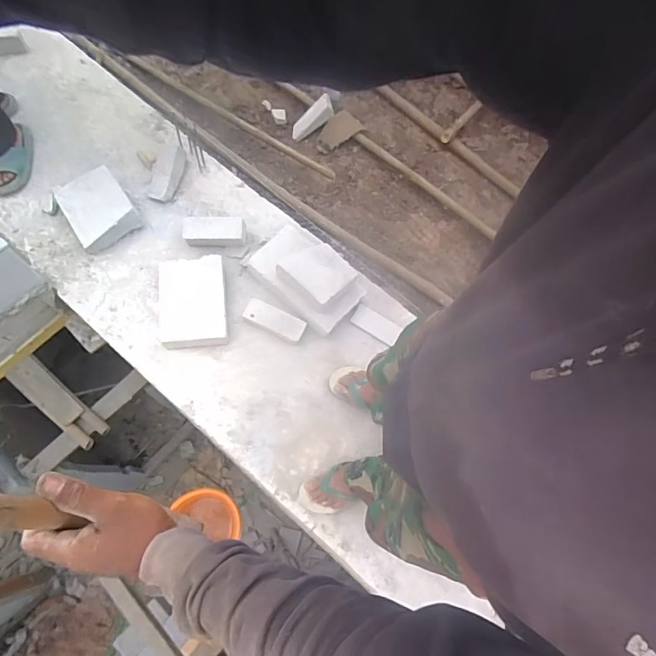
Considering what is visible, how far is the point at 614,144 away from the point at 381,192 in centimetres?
229.9

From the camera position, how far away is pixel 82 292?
1458 mm

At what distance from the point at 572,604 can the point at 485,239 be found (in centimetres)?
245.2

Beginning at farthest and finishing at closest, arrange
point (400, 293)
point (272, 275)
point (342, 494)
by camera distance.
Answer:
point (400, 293) > point (272, 275) > point (342, 494)

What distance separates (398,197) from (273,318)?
127.2 cm

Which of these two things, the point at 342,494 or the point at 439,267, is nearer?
the point at 342,494

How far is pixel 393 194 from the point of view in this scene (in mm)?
2401

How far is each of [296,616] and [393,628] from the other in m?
0.072

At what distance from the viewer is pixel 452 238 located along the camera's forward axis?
2.406m

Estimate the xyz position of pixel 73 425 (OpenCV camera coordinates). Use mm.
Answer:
(-1443, 552, 2467)

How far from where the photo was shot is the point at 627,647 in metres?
0.186

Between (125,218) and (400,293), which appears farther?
(400,293)

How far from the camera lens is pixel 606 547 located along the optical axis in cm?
20.0

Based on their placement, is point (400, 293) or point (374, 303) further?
point (400, 293)

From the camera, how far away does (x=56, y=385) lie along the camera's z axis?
8.208 feet

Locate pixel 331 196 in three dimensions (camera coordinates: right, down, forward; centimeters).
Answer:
(1.7, -67.9, 232.8)

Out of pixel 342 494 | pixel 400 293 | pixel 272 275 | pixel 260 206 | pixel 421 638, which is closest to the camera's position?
pixel 421 638

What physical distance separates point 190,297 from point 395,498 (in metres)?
0.948

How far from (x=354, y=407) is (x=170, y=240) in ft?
2.834

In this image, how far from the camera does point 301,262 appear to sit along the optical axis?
4.717 feet

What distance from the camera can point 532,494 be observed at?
254 millimetres

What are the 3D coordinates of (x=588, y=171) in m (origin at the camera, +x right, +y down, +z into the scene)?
(0.117, -0.070, 0.208)

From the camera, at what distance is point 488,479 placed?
0.295m
